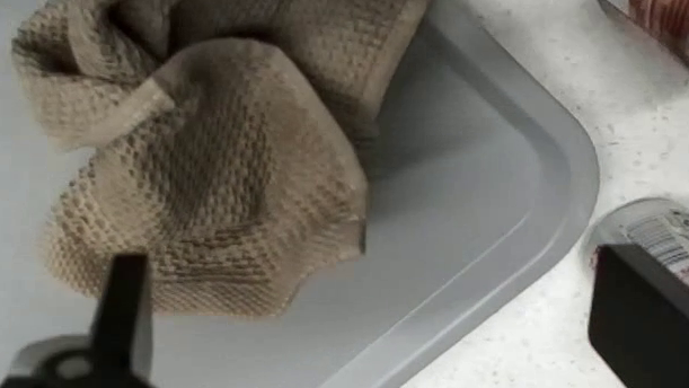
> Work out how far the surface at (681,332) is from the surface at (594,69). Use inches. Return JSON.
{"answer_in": 9.8}
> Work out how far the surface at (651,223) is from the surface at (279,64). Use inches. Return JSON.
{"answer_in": 8.1}
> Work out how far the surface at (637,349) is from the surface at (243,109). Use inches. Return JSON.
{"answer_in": 7.7}
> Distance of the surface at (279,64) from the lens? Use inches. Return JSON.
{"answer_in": 11.6}
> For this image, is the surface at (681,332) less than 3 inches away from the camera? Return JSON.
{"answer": false}
